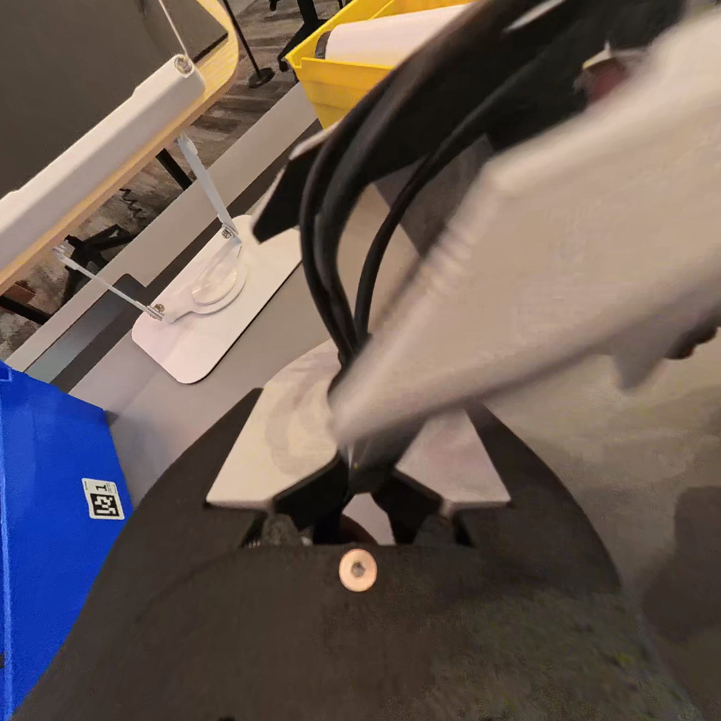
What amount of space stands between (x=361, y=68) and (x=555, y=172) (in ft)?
1.32

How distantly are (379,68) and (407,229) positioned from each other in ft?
1.05

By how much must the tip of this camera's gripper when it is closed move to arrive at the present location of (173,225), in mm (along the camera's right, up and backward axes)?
(-302, 207, -346)

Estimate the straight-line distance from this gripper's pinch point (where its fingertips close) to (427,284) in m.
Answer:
0.10

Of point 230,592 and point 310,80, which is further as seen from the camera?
point 310,80

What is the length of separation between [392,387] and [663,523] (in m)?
0.22

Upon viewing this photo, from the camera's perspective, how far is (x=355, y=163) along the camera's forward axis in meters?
0.05

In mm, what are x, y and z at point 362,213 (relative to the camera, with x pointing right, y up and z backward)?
(2, 175, -361)

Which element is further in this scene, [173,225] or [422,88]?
[173,225]

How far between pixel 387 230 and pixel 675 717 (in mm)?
97

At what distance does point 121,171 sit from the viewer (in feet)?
0.75

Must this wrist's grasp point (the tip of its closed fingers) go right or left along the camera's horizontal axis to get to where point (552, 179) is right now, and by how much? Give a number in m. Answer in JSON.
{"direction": "right", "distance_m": 0.016}

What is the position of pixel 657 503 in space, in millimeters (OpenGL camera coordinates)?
(173, -83, -177)

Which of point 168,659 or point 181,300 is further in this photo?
point 181,300

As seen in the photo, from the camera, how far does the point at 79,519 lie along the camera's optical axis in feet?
0.73

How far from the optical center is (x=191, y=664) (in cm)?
4.0

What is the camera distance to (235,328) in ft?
1.11

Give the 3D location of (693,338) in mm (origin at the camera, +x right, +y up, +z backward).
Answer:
(171, 11, -155)

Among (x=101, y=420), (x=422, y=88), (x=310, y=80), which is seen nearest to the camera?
(x=422, y=88)

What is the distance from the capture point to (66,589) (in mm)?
182

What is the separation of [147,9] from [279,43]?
12.449 feet

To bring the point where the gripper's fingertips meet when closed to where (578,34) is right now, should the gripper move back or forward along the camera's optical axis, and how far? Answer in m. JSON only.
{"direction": "back", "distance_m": 0.099}

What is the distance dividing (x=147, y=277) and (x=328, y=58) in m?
0.37

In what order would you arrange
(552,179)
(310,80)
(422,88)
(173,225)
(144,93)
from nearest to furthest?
(552,179) → (422,88) → (144,93) → (310,80) → (173,225)

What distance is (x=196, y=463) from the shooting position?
7.1cm

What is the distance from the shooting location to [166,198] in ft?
6.87

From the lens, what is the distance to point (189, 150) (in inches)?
10.92
